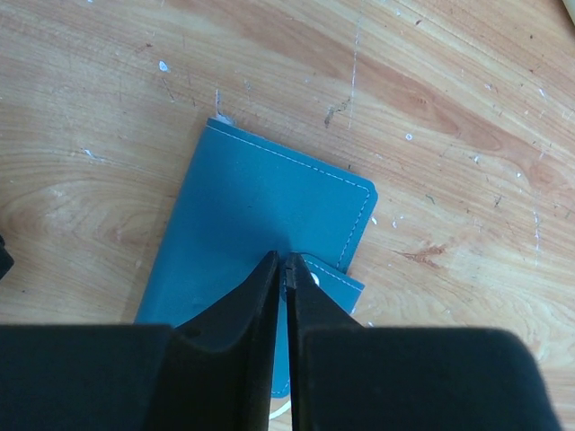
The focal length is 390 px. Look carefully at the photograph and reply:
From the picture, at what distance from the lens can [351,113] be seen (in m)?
0.159

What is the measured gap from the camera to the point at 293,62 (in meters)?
0.147

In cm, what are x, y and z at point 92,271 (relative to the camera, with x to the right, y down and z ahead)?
(-7.4, 2.1, 14.9)

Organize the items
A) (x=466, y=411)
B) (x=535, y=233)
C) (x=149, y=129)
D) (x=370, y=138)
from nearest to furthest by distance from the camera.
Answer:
(x=466, y=411) < (x=149, y=129) < (x=370, y=138) < (x=535, y=233)

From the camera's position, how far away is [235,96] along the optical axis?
5.70 inches

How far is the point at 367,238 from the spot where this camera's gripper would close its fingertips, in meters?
0.048

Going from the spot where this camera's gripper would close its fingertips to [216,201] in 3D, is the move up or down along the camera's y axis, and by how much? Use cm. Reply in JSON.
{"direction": "up", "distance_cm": 2.4}

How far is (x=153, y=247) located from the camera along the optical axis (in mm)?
152

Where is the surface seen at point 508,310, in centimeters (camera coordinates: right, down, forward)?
(12.7, 5.4, 21.6)

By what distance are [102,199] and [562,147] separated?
0.219 meters

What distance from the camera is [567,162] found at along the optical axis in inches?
7.80

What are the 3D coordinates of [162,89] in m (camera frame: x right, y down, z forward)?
(-0.044, -0.045, 0.138)

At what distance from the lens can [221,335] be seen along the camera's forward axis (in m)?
0.073

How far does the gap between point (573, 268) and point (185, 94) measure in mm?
234

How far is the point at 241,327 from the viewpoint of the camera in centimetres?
7.8

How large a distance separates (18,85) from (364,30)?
0.124 m

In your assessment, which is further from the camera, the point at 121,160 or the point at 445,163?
the point at 445,163

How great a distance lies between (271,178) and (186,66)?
0.050 m

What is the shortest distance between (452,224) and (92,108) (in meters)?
0.163

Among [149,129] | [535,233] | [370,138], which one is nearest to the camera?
[149,129]

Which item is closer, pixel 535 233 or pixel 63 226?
pixel 63 226

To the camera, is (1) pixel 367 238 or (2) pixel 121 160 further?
(1) pixel 367 238

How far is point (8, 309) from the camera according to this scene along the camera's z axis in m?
0.144

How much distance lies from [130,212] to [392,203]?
0.363 ft

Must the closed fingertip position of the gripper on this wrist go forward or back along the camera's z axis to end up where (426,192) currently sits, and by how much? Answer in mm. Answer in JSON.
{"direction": "forward", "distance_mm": 30}

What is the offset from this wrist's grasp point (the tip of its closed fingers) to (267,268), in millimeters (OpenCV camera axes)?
(-5, -2, -24)

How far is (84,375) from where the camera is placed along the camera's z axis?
0.104ft
